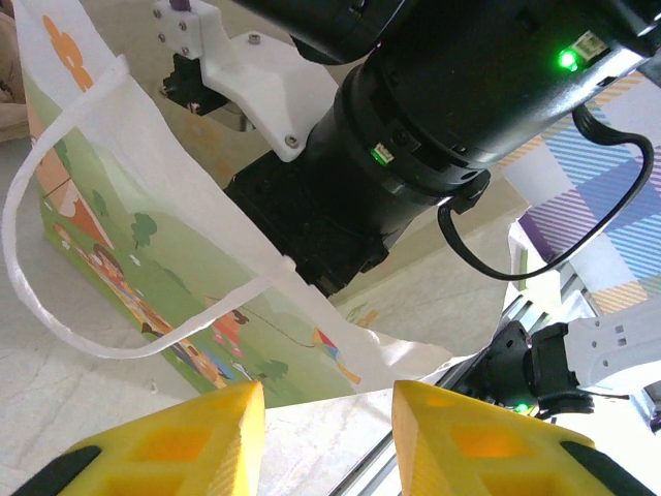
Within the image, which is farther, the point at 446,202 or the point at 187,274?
the point at 187,274

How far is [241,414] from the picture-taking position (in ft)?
0.240

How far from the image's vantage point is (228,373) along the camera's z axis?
25.9 cm

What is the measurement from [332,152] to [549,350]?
36.7 cm

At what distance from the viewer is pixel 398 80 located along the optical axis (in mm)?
118

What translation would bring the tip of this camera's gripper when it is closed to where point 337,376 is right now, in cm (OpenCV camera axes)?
(0.4, 1.5, 6.6)

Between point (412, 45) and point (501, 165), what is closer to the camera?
point (412, 45)

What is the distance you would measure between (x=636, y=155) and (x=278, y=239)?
63.8 centimetres

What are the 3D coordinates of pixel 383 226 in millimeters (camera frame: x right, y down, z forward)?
(24, -9, 162)

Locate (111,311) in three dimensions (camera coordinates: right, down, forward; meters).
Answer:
(-0.175, 0.051, 0.329)

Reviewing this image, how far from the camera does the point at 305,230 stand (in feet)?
0.524

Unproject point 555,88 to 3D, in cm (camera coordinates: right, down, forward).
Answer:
(5.5, -3.9, 9.7)

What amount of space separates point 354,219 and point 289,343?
0.056 meters

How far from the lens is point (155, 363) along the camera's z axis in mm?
332

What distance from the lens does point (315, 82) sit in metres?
0.181

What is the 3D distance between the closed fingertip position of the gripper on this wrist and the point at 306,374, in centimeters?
8.8

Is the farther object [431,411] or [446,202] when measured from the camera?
[446,202]

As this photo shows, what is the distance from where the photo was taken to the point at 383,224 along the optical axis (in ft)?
0.526

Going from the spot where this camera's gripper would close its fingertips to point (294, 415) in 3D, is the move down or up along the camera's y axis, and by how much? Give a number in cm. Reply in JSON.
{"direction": "down", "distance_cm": 11.8}

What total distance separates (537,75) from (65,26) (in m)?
0.137

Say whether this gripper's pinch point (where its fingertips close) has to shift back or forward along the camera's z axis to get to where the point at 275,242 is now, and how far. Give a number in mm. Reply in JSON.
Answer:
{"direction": "forward", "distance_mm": 63}

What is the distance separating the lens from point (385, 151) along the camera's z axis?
130 mm

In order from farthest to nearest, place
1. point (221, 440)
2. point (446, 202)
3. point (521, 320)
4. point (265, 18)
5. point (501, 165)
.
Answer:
1. point (501, 165)
2. point (521, 320)
3. point (446, 202)
4. point (265, 18)
5. point (221, 440)

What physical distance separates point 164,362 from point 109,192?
208mm

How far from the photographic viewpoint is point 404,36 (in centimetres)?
11.4

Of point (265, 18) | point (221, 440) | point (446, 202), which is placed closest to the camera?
point (221, 440)

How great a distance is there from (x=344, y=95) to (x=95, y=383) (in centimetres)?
29.2
